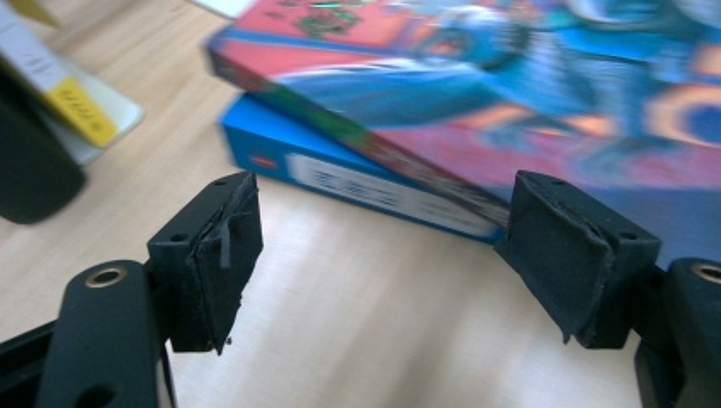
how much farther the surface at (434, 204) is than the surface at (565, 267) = 0.067 m
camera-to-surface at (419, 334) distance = 0.139 m
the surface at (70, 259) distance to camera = 0.167 m
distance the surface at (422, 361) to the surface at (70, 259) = 0.162 m
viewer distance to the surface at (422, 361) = 0.134 m
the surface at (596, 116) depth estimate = 0.124 m
